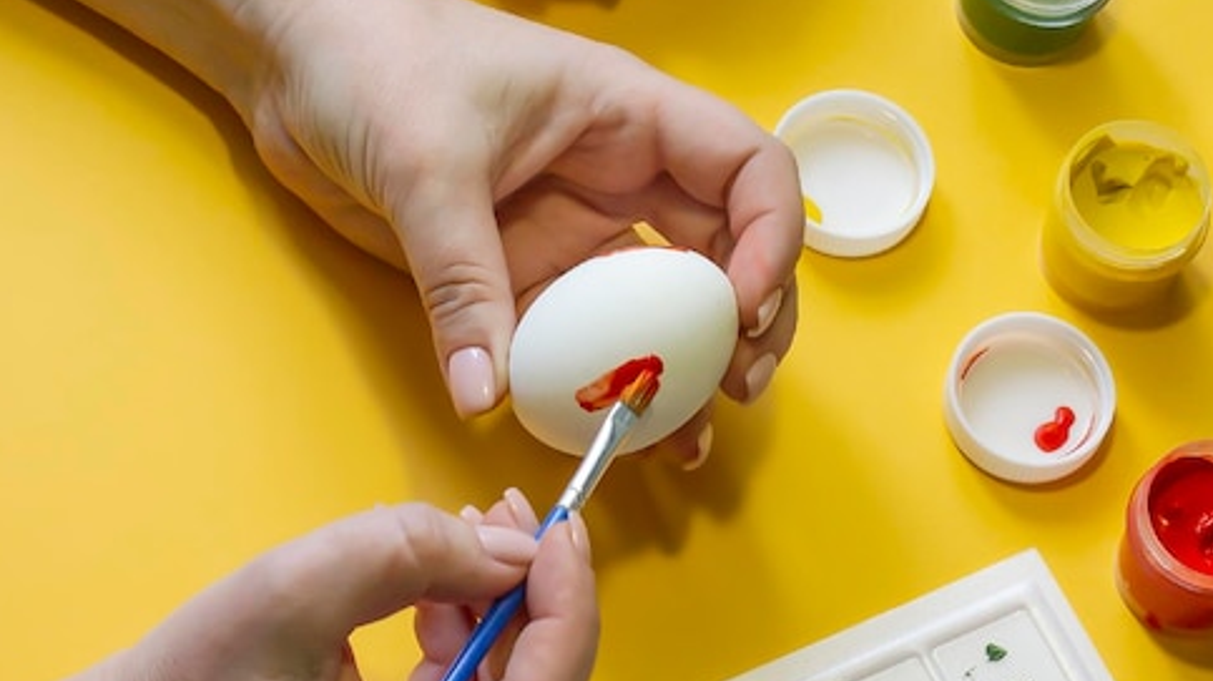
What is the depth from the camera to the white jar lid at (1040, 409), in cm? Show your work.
Opposite edges: (1031, 311), (1031, 487)
Actual size across the line of sight ≈ 3.8 cm
Size in the image = 487 − 311 = 176 px
Focal length ≈ 2820 px
Depth = focal length × actual size ÷ size in the image = 2820 × 3.8 ÷ 176 = 60.9 cm
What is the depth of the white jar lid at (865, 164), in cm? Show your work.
Opposite edges: (856, 89), (856, 259)
Actual size across the line of sight ≈ 3.8 cm
Size in the image = 259 − 89 = 170 px
Depth = focal length × actual size ÷ size in the image = 2820 × 3.8 ÷ 170 = 63.0 cm
